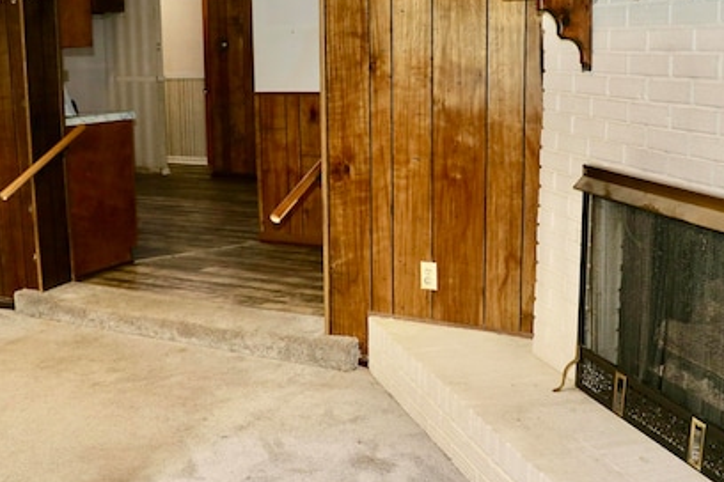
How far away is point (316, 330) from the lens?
4.29 m

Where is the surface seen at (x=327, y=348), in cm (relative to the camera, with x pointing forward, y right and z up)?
(414, -15, -47)

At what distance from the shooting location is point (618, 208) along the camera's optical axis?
2922mm

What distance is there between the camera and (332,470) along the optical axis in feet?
10.3

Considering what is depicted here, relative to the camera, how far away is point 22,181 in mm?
4866

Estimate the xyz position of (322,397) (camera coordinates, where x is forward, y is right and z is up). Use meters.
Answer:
(3.81, -0.16, -0.63)

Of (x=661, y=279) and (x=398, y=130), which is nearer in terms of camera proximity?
(x=661, y=279)

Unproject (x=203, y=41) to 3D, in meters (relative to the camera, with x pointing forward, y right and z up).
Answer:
(9.91, -1.64, 2.07)

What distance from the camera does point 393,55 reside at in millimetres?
3843

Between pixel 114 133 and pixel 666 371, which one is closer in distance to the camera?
pixel 666 371

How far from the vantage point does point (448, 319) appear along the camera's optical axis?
3.93m

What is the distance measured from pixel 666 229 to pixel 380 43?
1605 mm

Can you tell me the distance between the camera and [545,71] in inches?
133

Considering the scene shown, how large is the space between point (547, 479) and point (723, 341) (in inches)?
23.0

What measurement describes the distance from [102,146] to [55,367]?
1.72 meters

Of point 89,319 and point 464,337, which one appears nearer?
point 464,337

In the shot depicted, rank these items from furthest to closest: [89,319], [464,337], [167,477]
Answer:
[89,319], [464,337], [167,477]

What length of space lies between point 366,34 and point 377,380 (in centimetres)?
144

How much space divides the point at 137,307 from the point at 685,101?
3.05m

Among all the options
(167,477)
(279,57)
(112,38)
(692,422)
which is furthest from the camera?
(112,38)

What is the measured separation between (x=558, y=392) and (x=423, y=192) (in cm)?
112

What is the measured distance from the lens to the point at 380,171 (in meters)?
3.95

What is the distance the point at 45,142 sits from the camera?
5.11 metres
